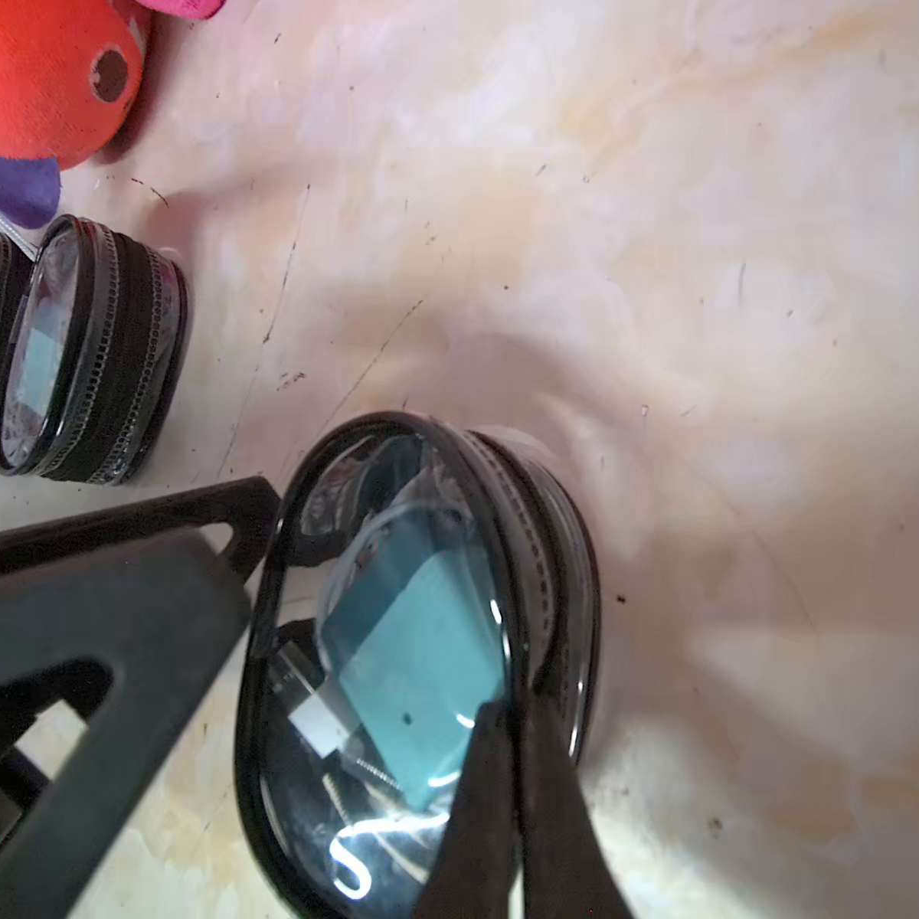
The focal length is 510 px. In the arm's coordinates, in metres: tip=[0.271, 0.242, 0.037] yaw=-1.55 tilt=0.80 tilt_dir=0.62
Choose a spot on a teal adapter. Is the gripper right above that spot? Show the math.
Teal adapter: pixel (418, 662)
Going straight down, the gripper lands at: (562, 714)
Error right in the image ≈ -0.023 m
Error up in the image ≈ 0.011 m
Image right, in the arm's axes = (cos(yaw), sin(yaw)) = (cos(-1.55), sin(-1.55)) = (0.021, -1.000)
Image up, in the arm's axes = (-sin(yaw), cos(yaw)) = (1.000, 0.021)
Move = error right · image right + error up · image up = -0.023 · (0.021, -1.000) + 0.011 · (1.000, 0.021) = (0.011, 0.023) m
Target = tip + move = (0.271, 0.242) + (0.011, 0.023) = (0.282, 0.265) m
Length of the move = √(0.011² + 0.023²) = 0.025 m
Lined up (within 0.02 m)? 0.025 ≥ 0.02, so no
